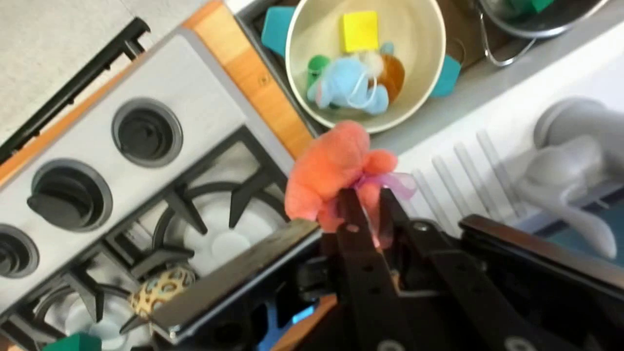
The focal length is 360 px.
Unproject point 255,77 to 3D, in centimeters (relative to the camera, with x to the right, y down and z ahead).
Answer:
(-3.9, -6.9, 25.2)

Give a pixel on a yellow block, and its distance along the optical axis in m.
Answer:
[360, 31], 0.297 m

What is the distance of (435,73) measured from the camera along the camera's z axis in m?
0.283

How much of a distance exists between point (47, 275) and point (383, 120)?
11.84 inches

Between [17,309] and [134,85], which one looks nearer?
[134,85]

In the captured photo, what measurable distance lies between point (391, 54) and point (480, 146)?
10.6 cm

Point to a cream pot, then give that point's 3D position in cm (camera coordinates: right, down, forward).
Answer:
(414, 29), at (8.8, -12.5, 30.5)

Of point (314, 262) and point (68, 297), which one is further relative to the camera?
point (68, 297)

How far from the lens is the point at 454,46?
0.323m

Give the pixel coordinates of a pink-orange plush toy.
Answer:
(324, 171)

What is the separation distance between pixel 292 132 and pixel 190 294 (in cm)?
18.3

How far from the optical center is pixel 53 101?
0.321 m

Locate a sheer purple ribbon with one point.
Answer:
[399, 184]

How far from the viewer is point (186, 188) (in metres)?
0.258

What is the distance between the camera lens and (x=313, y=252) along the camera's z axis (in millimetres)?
116

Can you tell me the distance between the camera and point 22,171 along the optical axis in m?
0.264

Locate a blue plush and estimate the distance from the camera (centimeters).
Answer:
(348, 80), 26.6 centimeters

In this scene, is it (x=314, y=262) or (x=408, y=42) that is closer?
(x=314, y=262)

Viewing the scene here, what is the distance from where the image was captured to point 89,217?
26.1 centimetres

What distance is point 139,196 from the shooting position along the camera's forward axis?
26.7 centimetres

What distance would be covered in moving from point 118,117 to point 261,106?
0.098m

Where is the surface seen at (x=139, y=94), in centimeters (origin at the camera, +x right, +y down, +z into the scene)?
(-11.7, -5.5, 24.3)
